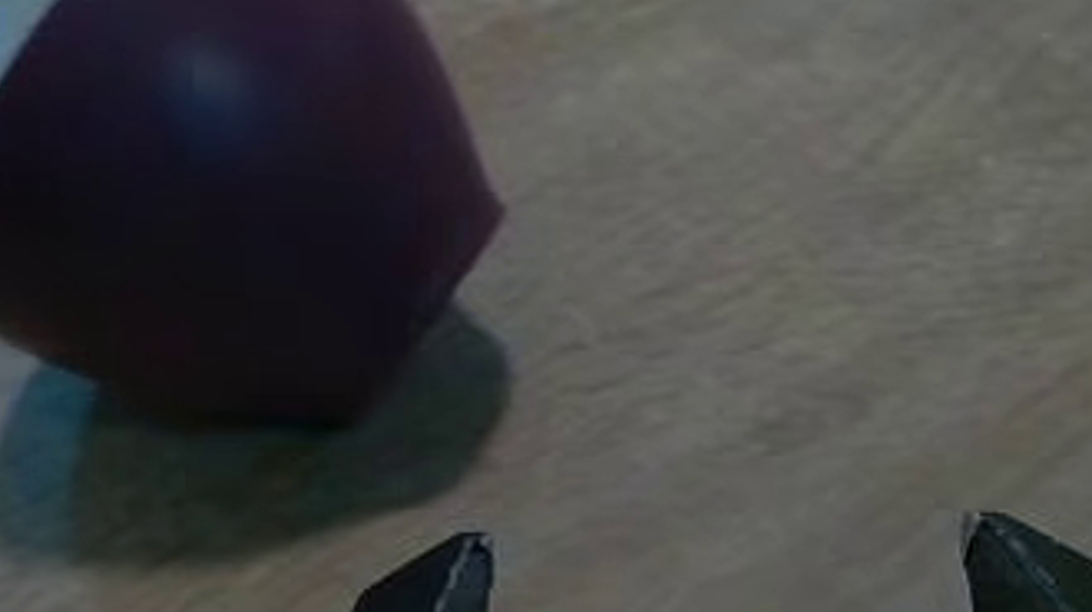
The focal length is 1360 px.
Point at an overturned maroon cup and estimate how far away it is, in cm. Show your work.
Position in the image: (213, 143)
Endpoints: (34, 30), (443, 312)
Apparent size = √((443 - 34)² + (312 - 30)²) = 497 px
Physical size ≈ 7.0 cm
Depth = focal length × physical size / apparent size = 1360 × 7.0 / 497 = 19.2 cm
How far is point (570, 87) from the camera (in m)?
0.303
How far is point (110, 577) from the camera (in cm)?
20.7
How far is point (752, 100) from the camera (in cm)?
30.0
